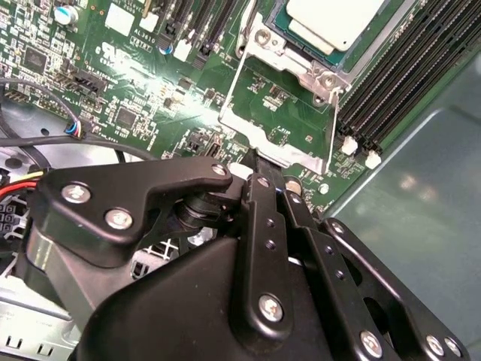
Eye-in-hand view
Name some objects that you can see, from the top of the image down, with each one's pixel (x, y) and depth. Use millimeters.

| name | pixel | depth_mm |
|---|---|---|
| silver cylindrical capacitor | [66, 15] | 152 |
| black expansion slot | [222, 17] | 160 |
| black memory slot | [431, 27] | 163 |
| black expansion slot | [172, 29] | 152 |
| black expansion slot | [440, 34] | 165 |
| black memory slot | [422, 56] | 172 |
| black memory slot | [455, 56] | 171 |
| green motherboard | [104, 58] | 172 |
| black microchip | [34, 60] | 172 |
| black memory slot | [432, 63] | 173 |
| black microchip | [185, 83] | 180 |
| black cable | [42, 88] | 177 |
| black microchip | [210, 94] | 183 |
| black memory slot | [355, 101] | 184 |
| black microchip | [126, 118] | 192 |
| black cable | [143, 155] | 197 |
| black cable | [37, 158] | 185 |

